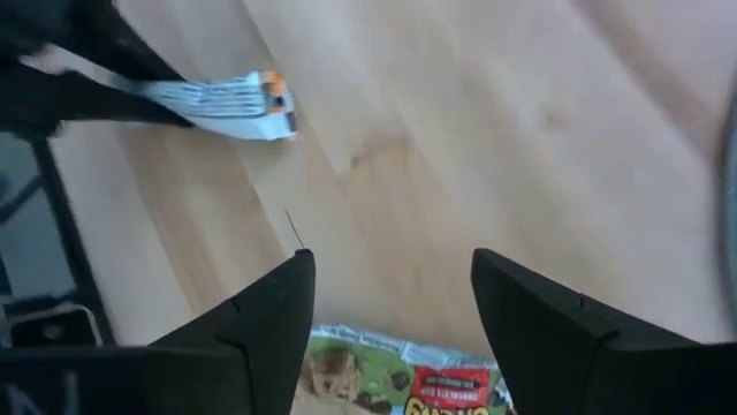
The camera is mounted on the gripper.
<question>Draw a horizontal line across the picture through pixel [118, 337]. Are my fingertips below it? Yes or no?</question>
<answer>No</answer>
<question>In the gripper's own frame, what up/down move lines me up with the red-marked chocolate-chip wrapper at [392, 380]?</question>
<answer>6.6 cm down</answer>
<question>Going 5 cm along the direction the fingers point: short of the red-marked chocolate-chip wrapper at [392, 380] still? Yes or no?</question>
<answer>No</answer>
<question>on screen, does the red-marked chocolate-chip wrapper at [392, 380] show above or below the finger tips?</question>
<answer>Below</answer>
